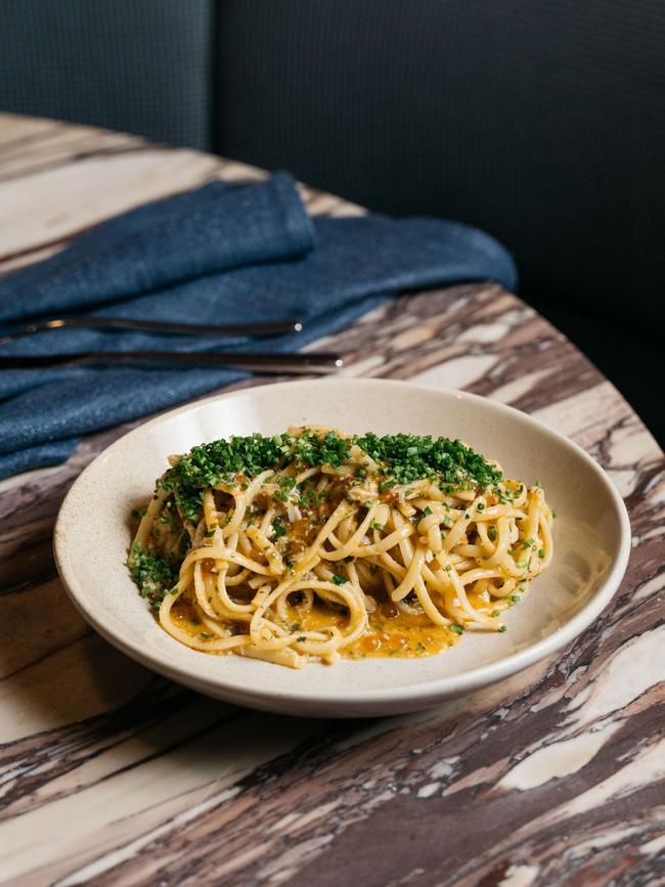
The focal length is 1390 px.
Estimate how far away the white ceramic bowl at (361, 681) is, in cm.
62.5
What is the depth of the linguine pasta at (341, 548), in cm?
62.2
